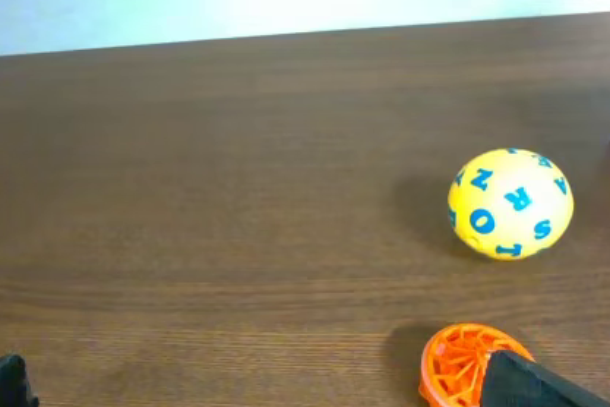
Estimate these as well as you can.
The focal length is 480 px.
Suppose a half-photo thumbnail must exclude the yellow ball at (509,193). Which half, left or right, should it show?
Left
To measure how far the yellow ball at (509,193) is from the gripper, holding the tape's zero end at the gripper, which way would the tape run as seen from the camera, right or left?
Right
